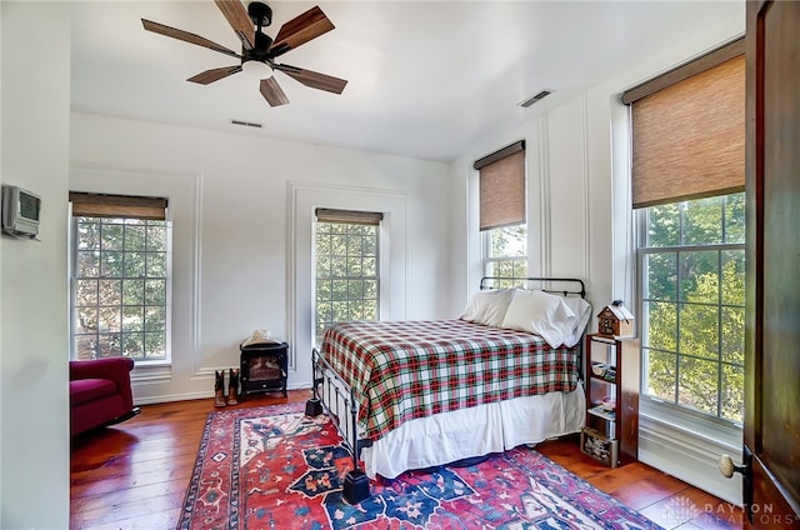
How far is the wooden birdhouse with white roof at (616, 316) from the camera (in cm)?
261.7
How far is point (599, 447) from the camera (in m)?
2.539
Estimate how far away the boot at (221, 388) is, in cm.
374.8
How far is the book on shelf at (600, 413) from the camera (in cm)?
261.1
